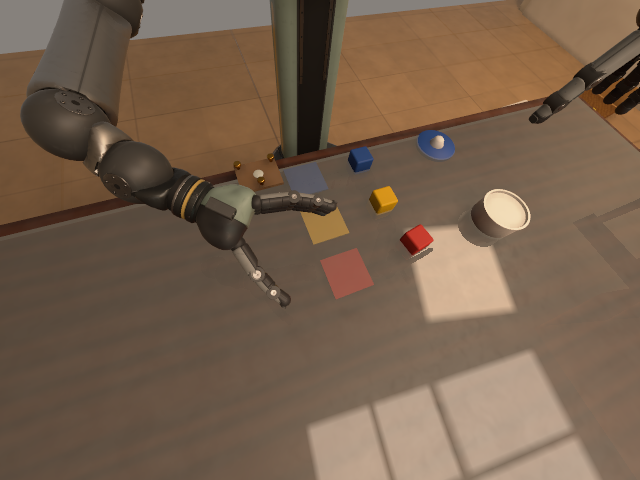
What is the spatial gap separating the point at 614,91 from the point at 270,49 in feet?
7.757

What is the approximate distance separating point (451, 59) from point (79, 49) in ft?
9.337

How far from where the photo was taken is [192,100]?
1737 millimetres

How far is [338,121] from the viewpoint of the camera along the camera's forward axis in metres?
1.779

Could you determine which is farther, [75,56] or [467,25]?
[467,25]

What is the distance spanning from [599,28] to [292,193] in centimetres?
374.4

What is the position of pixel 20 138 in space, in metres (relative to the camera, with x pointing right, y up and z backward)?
(-1.831, 0.621, -1.481)

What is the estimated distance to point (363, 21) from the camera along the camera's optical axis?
7.771 feet

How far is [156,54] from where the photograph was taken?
190.5cm

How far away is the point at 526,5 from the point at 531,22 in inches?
8.39

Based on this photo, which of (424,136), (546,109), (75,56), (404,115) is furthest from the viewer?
(404,115)

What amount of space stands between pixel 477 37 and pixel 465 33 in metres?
0.125

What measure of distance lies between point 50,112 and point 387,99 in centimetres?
211.2

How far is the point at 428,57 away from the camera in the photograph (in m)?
2.215

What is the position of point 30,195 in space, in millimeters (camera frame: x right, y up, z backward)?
(-1598, 246, -1337)

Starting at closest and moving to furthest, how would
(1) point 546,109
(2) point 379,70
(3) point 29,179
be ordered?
1. (1) point 546,109
2. (3) point 29,179
3. (2) point 379,70

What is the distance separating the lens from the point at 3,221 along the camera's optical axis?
1265 mm

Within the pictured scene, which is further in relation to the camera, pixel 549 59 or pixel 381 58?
pixel 549 59

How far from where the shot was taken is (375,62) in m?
2.113

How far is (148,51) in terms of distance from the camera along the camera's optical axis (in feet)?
6.270

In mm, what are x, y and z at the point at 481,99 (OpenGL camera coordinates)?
(1355, 1179, -2032)

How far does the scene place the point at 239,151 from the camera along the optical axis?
1587 mm

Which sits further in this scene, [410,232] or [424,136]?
[424,136]
